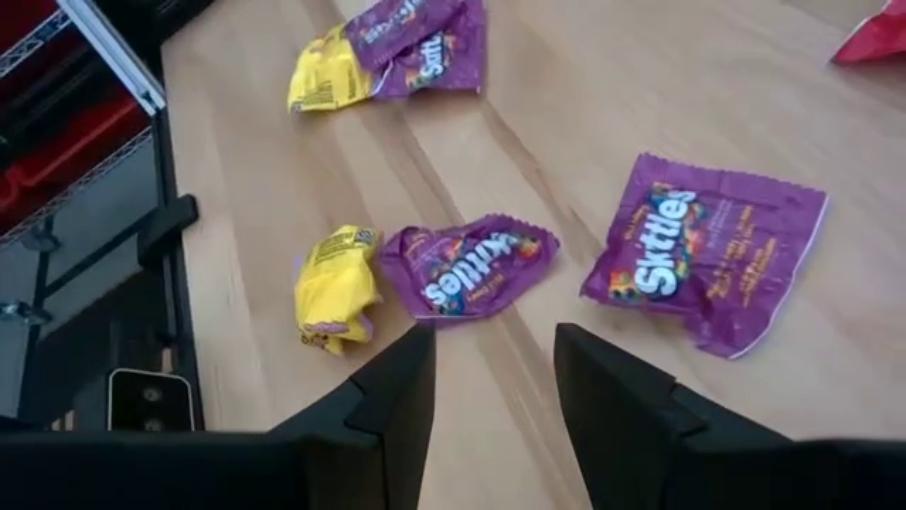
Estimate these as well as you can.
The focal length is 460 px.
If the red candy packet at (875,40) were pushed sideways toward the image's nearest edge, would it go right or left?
Right.

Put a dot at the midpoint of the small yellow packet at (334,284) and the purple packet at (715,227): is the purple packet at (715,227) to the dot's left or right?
Right.

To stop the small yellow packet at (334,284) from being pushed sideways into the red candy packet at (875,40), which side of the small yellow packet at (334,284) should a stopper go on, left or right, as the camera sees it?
Right.

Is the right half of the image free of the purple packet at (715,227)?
No.

